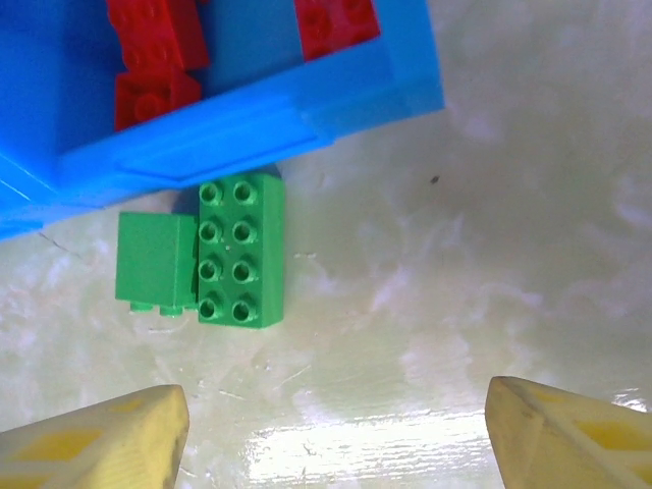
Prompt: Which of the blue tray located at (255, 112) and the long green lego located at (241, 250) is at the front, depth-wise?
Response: I'd say the blue tray.

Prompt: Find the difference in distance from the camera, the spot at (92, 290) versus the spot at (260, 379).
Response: 1.3 inches behind.

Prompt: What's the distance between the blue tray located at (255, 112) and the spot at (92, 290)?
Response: About 6.1 inches.

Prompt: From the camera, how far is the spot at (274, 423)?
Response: Looks like 7.1 inches.

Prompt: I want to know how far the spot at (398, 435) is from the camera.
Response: 6.4 inches.

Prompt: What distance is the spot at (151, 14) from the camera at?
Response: It's roughly 6.3 inches from the lens.

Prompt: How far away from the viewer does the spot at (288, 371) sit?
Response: Looks like 7.0 inches.

